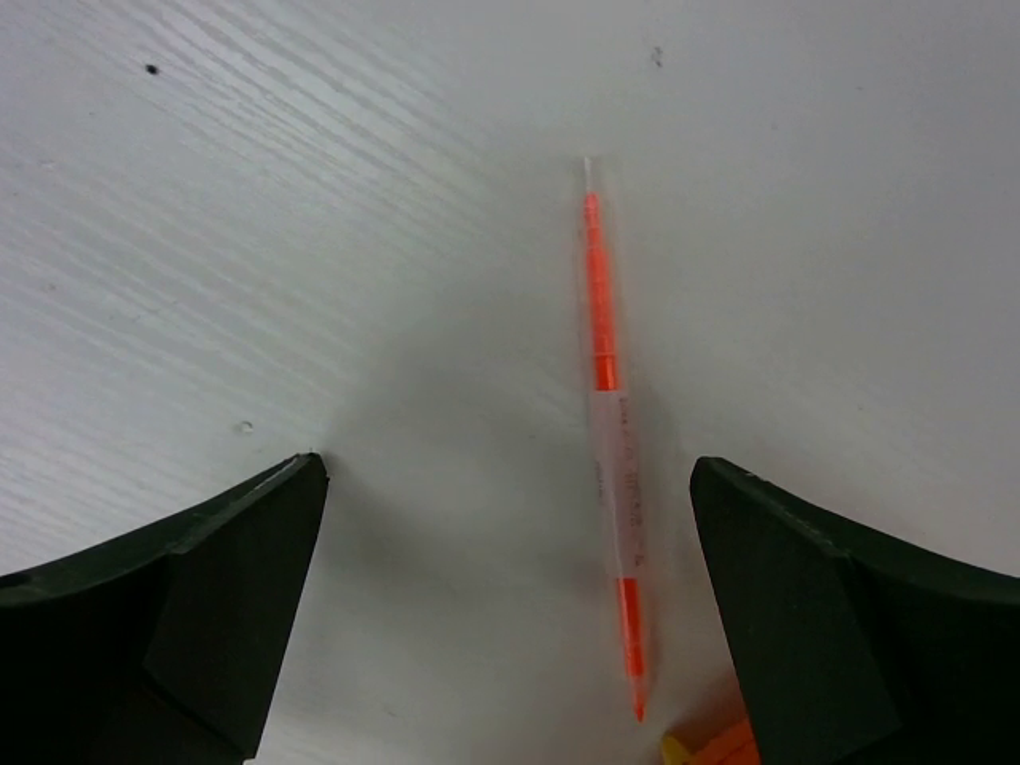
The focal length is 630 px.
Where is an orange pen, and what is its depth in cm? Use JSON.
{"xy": [611, 423], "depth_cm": 16.0}
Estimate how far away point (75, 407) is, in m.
0.147
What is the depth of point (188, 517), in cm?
10.1
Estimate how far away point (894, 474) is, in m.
0.169
